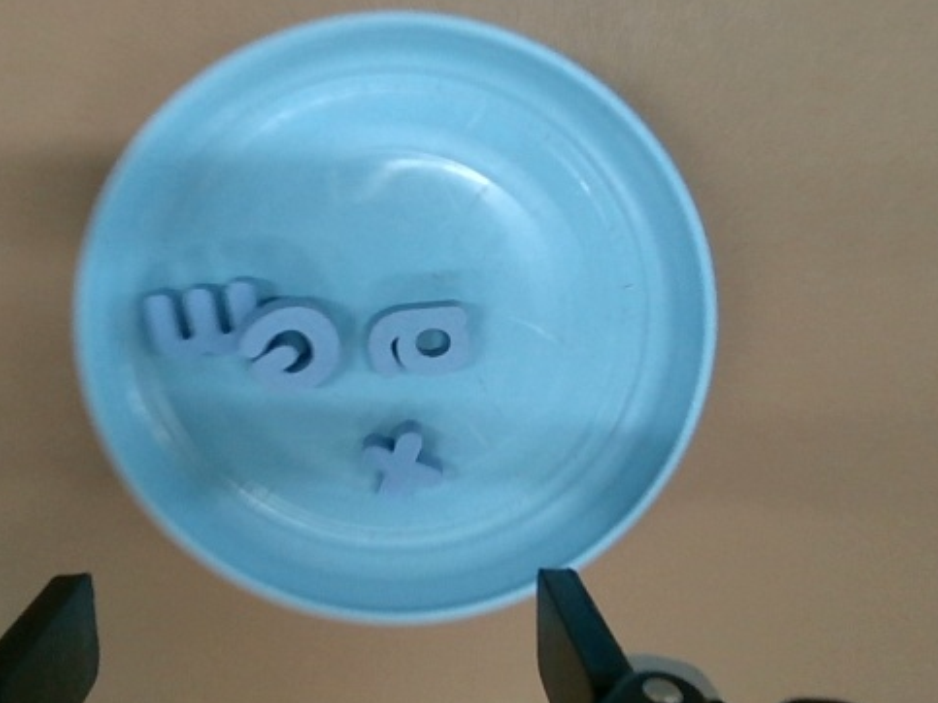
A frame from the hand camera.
**How broad is the blue plate, in centimetres? Answer in a sentence.**
From the image, the width of the blue plate is estimated at 19.7 cm.

**The blue plate — depth, in centimetres? Answer in a sentence.**
The estimated depth of the blue plate from the camera is 23.9 cm.

